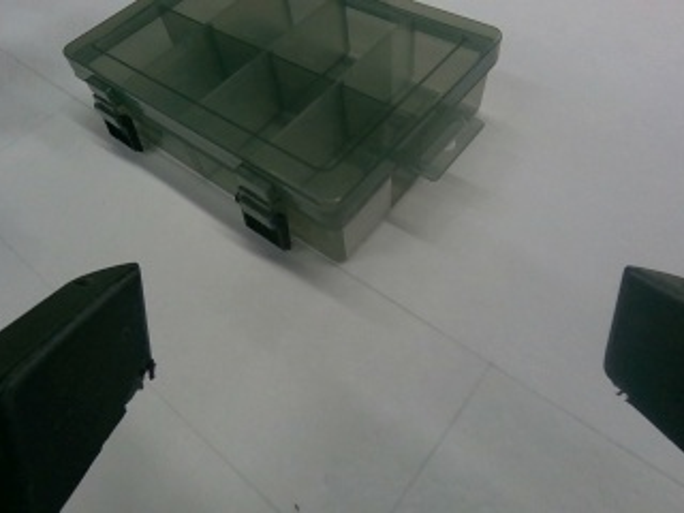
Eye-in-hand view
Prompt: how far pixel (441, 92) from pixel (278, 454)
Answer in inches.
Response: 6.5 in

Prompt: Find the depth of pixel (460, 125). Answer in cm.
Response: 21.1 cm

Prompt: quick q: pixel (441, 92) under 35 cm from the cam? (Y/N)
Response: Y

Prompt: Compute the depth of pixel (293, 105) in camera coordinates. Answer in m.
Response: 0.263 m

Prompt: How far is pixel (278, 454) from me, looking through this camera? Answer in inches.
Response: 7.0 in

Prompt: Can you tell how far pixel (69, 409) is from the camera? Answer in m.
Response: 0.066 m

